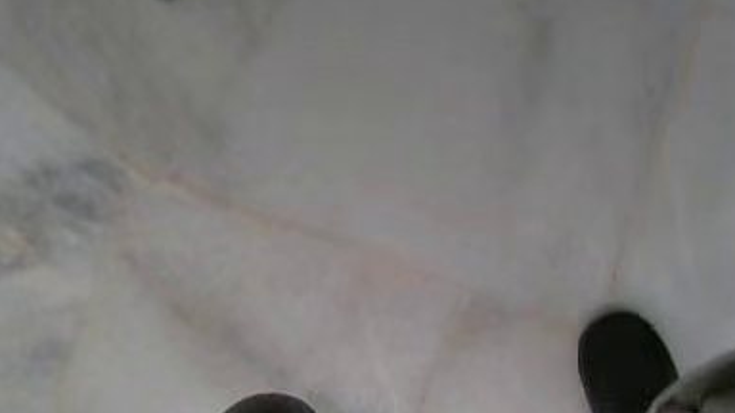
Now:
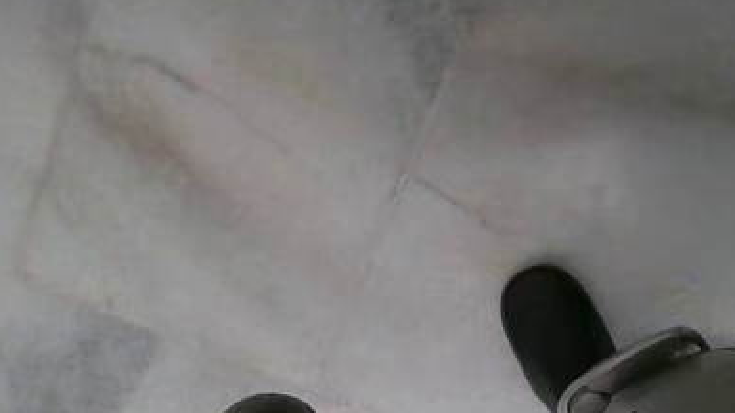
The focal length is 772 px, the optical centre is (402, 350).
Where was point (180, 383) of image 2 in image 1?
[419, 386]
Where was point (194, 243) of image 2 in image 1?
[445, 245]
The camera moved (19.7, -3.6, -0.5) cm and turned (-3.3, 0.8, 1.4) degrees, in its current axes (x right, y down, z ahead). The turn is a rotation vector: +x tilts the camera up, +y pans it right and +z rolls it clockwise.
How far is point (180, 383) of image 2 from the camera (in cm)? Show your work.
Same point in image 1: (419, 386)
Lens distortion: small
Corrected for the turn = (419, 386) rotated by (3.3, -0.8, -1.4) degrees = (409, 341)
Parallax in x = 409 - 180 = 229 px
Pixels from centre = 409 - 402 = 7 px
Depth = (focal length * move right - pixels from centre * move ahead) / parallax = (772 * 19.7 - 7 * (-0.5)) / 229 = (15208.4 - (-3.5)) / 229 = 15211.9 / 229 = 66.4 cm
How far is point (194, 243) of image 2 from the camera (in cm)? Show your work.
Same point in image 1: (445, 245)
Lens distortion: small
Corrected for the turn = (445, 245) rotated by (3.3, -0.8, -1.4) degrees = (431, 198)
Parallax in x = 431 - 194 = 237 px
Pixels from centre = 431 - 402 = 29 px
Depth = (focal length * move right - pixels from centre * move ahead) / parallax = (772 * 19.7 - 29 * (-0.5)) / 237 = (15208.4 - (-14.5)) / 237 = 15222.9 / 237 = 64.2 cm
